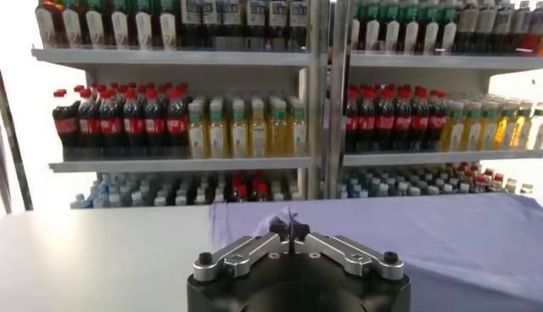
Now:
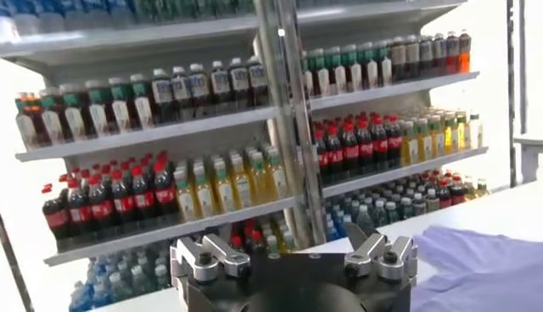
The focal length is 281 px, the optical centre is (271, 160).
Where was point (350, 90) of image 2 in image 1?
[400, 51]
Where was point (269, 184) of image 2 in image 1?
[287, 138]
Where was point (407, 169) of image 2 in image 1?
[443, 156]
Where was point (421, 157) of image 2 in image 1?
[463, 145]
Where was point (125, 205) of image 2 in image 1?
[134, 127]
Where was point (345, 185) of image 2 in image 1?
[370, 157]
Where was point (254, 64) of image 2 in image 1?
[296, 0]
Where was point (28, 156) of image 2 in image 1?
[44, 54]
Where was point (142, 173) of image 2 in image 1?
[157, 98]
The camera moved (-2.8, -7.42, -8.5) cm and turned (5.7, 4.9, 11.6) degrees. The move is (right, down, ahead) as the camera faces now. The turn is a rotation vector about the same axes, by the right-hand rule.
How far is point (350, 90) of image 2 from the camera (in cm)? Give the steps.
In image 1: (400, 51)
Lens distortion: small
Corrected for the turn = (400, 51) rotated by (-5.7, -4.9, -11.6) degrees = (348, 65)
Shift in y = 65 - 90 = -25 px
Pixels from centre = 65 - 160 = -95 px
Depth = (focal length × move down - pixels from centre × move ahead) / shift = (281 × (-7.42) - (-95) × (-8.5)) / (-25) = (-2085.02 - 807.5) / (-25) = -2892.52 / (-25) = 115.7 cm
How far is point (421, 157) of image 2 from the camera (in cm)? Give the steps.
In image 1: (463, 145)
Lens distortion: small
Corrected for the turn = (463, 145) rotated by (-5.7, -4.9, -11.6) degrees = (425, 139)
Shift in y = 139 - 157 = -18 px
Pixels from centre = 139 - 160 = -21 px
Depth = (focal length × move down - pixels from centre × move ahead) / shift = (281 × (-7.42) - (-21) × (-8.5)) / (-18) = (-2085.02 - 178.5) / (-18) = -2263.52 / (-18) = 125.8 cm
